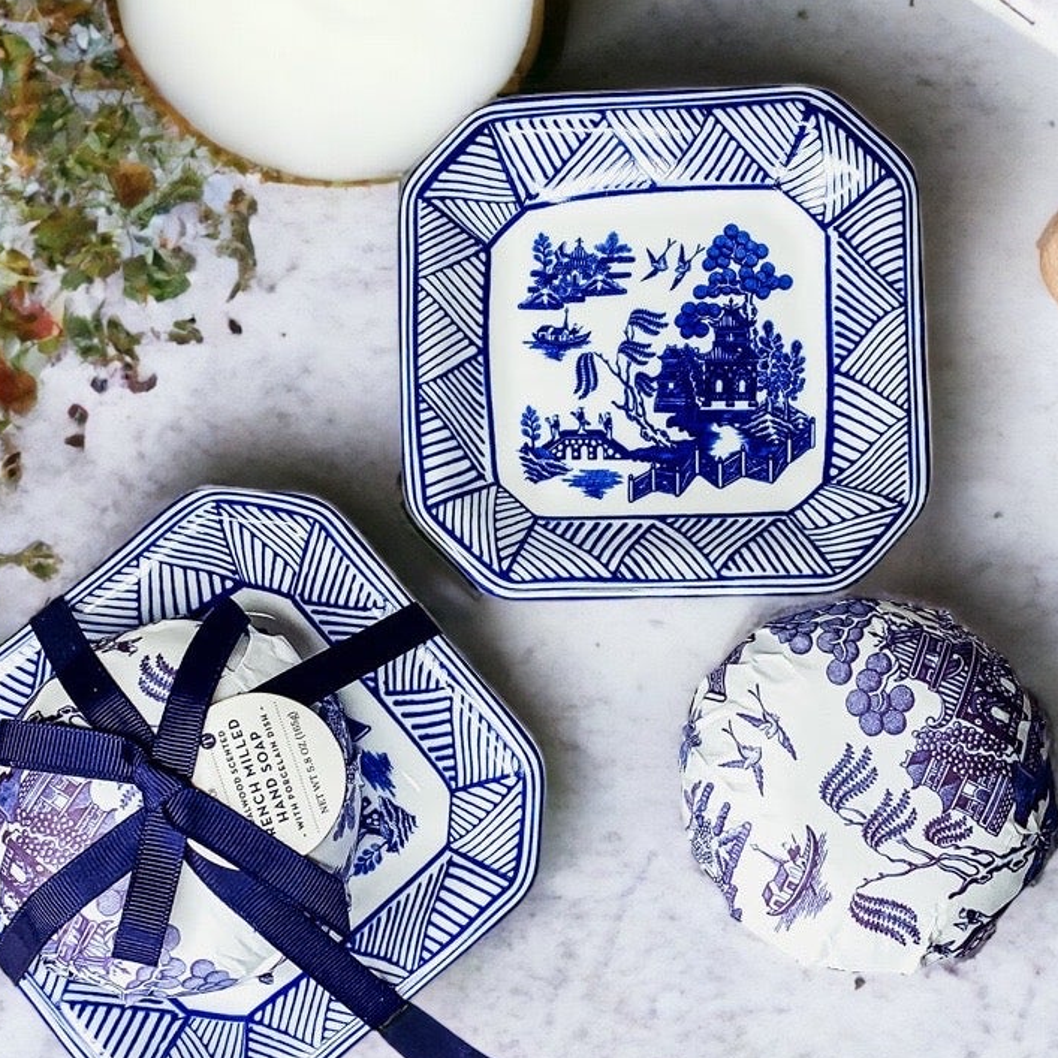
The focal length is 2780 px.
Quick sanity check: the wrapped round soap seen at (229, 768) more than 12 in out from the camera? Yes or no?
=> Yes
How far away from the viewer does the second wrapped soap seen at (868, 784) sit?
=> I'd estimate 20.5 in.
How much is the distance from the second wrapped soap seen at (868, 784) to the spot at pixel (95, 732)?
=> It comes to 5.7 in.
